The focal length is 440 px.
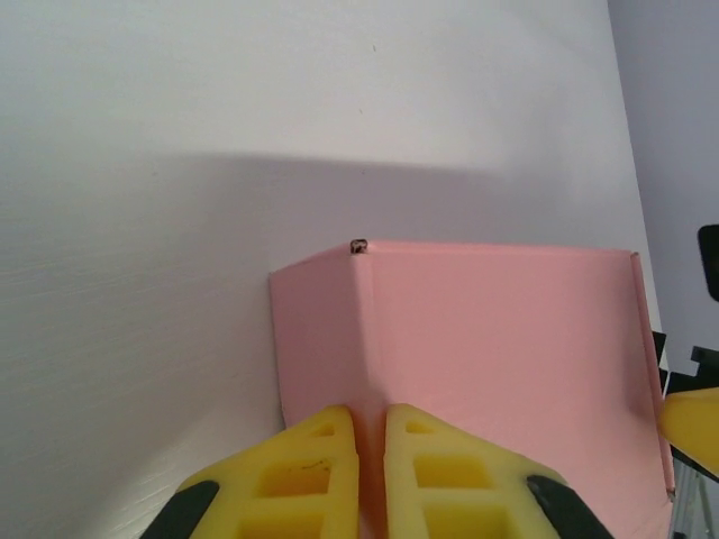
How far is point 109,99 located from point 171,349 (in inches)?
2.21

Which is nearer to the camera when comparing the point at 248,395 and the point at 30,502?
the point at 30,502

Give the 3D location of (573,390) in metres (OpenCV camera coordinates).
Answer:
(0.068, 0.038, 0.136)

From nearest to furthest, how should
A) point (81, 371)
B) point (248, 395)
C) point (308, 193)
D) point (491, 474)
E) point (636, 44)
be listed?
point (491, 474) < point (81, 371) < point (248, 395) < point (308, 193) < point (636, 44)

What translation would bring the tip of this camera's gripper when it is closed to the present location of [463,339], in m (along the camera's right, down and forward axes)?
(0.023, -0.018, 0.009)

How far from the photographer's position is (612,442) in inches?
5.95

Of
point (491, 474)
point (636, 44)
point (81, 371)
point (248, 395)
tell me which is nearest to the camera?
point (491, 474)

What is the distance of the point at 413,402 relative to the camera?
0.091 metres

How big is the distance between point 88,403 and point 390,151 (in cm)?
13.0

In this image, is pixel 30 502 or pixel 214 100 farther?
pixel 214 100

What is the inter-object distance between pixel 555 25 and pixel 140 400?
42.3 cm

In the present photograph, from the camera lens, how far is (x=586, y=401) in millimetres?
141

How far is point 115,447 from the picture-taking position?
88mm

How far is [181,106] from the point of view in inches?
4.19

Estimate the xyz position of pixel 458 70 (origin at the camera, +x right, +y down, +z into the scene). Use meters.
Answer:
(0.053, -0.102, 0.224)

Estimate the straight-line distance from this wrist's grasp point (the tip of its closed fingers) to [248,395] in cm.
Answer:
3.5

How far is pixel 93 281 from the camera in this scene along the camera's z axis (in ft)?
0.290

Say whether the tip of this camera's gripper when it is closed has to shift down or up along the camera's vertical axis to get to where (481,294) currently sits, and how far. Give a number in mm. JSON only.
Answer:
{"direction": "up", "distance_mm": 28}

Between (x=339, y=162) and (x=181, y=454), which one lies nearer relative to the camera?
(x=181, y=454)

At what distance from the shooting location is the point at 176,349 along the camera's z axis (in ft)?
0.327

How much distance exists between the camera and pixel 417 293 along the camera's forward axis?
0.094 metres

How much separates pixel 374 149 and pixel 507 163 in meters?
0.127

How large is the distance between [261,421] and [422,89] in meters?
0.154

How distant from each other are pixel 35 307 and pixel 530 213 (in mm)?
266

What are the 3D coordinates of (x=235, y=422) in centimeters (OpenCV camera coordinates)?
(-3.0, 3.8, 10.9)

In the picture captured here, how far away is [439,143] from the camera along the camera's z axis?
201mm

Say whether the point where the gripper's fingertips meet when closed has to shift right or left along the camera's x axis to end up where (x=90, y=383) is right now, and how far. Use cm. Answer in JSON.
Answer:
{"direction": "left", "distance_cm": 5.4}
